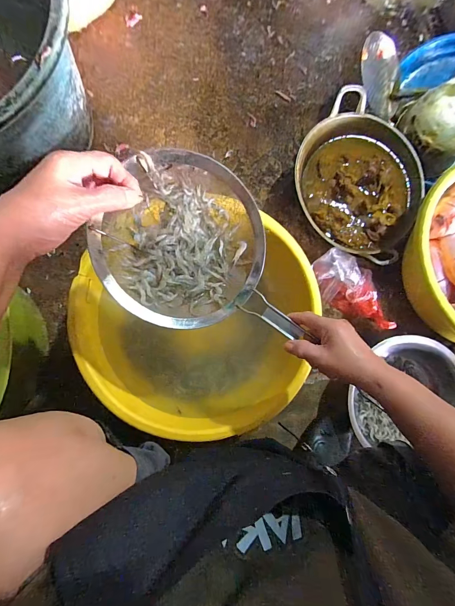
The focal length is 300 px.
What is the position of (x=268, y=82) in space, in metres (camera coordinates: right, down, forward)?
(0.112, -0.546, 0.817)

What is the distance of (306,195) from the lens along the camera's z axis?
0.692 metres

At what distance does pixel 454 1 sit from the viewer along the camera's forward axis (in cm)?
81.3

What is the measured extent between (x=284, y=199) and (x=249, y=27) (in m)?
0.450

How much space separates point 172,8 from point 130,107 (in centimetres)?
28.3

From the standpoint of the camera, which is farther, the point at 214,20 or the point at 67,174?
the point at 214,20

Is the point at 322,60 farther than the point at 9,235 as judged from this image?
Yes

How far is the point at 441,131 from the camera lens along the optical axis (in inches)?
26.29

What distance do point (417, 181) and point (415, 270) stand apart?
236 mm

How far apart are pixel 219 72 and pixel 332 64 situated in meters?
0.293

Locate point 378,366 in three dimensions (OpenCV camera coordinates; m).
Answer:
(0.180, 0.077, 0.334)

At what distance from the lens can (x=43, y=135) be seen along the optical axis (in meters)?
0.593

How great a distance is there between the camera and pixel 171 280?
425 mm

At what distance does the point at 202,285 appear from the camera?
43.3cm

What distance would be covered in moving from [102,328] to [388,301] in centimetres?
67.1

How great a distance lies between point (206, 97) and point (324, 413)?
2.670 ft

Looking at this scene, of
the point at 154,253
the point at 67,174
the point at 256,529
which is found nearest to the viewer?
the point at 256,529

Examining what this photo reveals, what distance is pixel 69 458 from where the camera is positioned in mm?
248

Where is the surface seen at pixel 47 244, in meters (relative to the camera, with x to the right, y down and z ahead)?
(-0.159, -0.049, 0.293)

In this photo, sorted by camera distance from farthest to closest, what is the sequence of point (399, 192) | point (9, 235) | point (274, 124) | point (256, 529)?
1. point (274, 124)
2. point (399, 192)
3. point (9, 235)
4. point (256, 529)

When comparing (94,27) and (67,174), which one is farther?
(94,27)

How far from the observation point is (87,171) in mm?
303

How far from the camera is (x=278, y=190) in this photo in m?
0.772
